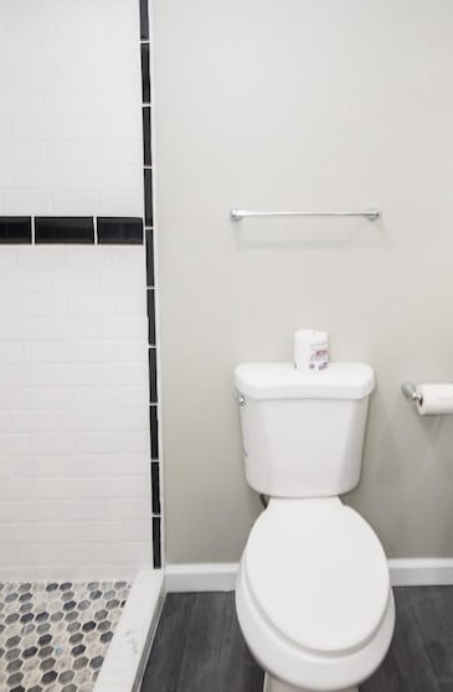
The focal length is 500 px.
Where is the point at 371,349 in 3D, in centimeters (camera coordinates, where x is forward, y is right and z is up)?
(167, 50, 0)

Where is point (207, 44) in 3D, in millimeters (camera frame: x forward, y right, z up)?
(1449, -64, 966)

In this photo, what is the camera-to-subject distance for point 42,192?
163 centimetres

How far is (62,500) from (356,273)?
4.17 feet

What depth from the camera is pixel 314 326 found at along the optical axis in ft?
5.46

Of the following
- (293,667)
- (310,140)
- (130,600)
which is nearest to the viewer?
(293,667)

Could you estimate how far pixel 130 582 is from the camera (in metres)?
1.95

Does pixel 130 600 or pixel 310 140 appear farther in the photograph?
pixel 130 600

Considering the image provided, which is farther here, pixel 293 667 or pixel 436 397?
pixel 436 397

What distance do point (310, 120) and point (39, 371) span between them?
1233 millimetres

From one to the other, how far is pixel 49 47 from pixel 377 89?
3.49ft

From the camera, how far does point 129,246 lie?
165 centimetres

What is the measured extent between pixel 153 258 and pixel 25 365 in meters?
0.56

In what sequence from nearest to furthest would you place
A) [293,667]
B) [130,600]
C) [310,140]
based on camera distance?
[293,667], [310,140], [130,600]

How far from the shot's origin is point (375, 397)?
170 centimetres

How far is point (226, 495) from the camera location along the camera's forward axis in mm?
1849

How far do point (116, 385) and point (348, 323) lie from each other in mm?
812

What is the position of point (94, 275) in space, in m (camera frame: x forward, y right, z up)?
(1.69, -0.43, 0.25)

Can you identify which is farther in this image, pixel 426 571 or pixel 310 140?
pixel 426 571

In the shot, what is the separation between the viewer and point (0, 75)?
154 centimetres

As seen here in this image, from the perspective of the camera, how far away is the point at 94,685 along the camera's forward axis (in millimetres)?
1559

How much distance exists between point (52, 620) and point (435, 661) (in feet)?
3.86

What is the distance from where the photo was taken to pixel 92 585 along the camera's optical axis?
6.40ft
